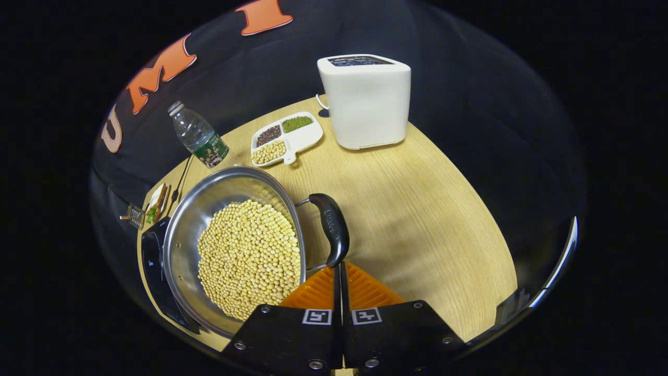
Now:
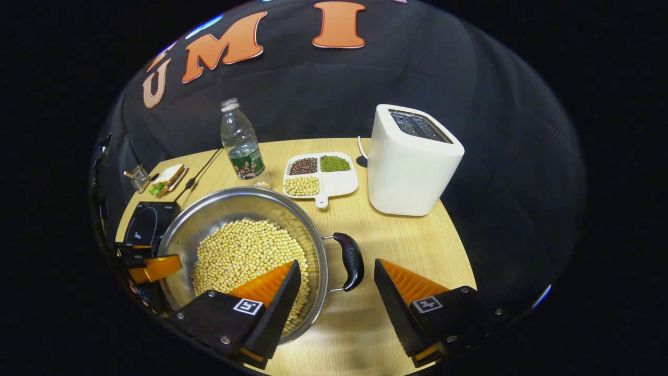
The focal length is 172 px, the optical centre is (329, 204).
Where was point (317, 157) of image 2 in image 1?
[279, 124]
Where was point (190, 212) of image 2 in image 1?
[179, 215]
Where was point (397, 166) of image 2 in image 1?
[347, 99]
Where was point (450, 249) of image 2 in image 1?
[442, 171]
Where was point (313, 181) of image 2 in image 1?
[278, 144]
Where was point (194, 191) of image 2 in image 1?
[181, 199]
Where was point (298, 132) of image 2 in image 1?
[257, 111]
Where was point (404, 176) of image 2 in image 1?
[359, 106]
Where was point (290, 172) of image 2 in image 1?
[256, 145]
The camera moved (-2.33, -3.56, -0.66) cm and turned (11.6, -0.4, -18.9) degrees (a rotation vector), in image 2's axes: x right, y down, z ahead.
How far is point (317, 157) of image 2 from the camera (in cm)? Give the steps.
Match in image 1: (279, 124)
Lens distortion: too large to triangulate
Depth by eye: about 38.0 cm
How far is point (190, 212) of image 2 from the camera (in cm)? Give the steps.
Match in image 1: (179, 215)
Lens distortion: too large to triangulate
Depth by eye: about 20.1 cm
